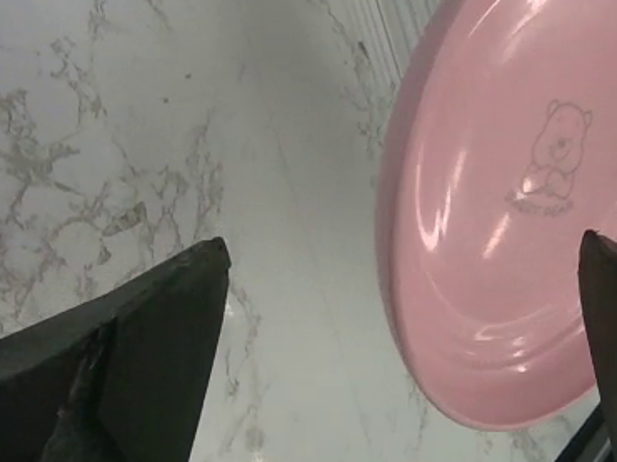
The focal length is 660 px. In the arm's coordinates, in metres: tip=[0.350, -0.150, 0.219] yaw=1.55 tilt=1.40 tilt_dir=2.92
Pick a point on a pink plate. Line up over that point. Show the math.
Pink plate: at (599, 19)
Spot straight below the gripper: (36, 350)
Gap right in the image ≈ 0.078 m
Gap up in the image ≈ 0.097 m
Image right, in the arm's axes = (cos(yaw), sin(yaw)) = (cos(1.55), sin(1.55)) = (0.021, 1.000)
Image up, in the arm's axes = (-sin(yaw), cos(yaw)) = (-1.000, 0.021)
Move = gap right · image right + gap up · image up = 0.078 · (0.021, 1.000) + 0.097 · (-1.000, 0.021) = (-0.095, 0.080) m
New position = tip + move = (0.350, -0.150) + (-0.095, 0.080) = (0.255, -0.070) m
Distance to move = √((-0.095)² + 0.080²) = 0.124 m
Lined up to begin with (within 0.02 m)? 0.124 ≥ 0.02, so no
